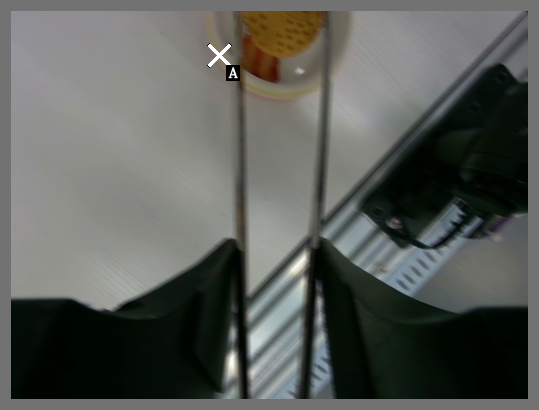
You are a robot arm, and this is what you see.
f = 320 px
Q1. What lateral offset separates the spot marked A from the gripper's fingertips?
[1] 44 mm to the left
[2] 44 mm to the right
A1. 1

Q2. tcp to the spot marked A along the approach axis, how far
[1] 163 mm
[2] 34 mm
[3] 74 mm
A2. 1

